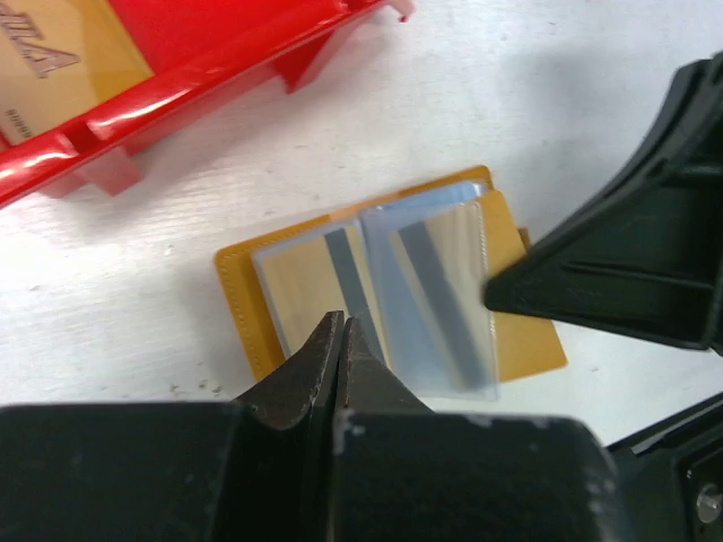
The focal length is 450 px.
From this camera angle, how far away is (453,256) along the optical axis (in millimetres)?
192

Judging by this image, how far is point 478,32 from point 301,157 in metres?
0.126

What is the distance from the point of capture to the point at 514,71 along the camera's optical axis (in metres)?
0.254

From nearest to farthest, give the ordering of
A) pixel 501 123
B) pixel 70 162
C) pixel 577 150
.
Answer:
pixel 70 162 < pixel 501 123 < pixel 577 150

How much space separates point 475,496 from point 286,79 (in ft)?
0.670

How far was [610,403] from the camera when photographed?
298mm

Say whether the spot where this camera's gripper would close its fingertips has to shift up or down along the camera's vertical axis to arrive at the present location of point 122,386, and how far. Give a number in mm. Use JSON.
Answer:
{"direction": "down", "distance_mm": 30}

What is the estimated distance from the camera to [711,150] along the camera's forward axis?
0.476 feet

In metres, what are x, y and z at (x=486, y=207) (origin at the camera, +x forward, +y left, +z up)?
(0.187, -0.053, 0.029)

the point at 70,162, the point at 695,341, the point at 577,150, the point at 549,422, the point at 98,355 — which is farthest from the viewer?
the point at 577,150

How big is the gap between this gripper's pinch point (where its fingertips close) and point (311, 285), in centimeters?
4.6

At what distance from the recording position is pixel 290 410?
73mm

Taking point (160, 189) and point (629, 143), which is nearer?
point (160, 189)

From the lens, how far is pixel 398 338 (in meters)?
0.205

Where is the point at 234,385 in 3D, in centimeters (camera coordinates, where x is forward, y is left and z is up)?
(20.6, 5.8, -5.1)

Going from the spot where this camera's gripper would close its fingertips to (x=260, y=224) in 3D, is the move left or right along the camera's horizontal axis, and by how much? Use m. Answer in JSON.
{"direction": "left", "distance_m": 0.041}

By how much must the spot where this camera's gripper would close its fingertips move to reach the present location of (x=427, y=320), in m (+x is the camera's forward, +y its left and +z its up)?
(0.051, -0.036, -0.003)

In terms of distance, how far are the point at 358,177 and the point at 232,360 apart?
10.8 centimetres

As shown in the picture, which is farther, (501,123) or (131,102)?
(501,123)

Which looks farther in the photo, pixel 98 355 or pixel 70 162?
pixel 98 355

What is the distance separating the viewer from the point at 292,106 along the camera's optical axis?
0.209 m

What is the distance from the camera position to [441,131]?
0.239m

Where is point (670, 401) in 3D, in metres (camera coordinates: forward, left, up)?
(0.319, -0.226, -0.091)

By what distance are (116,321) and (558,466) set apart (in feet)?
0.640

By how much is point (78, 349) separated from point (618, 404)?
0.322 meters

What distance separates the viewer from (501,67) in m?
0.250

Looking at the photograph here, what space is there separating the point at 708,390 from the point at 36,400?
429mm
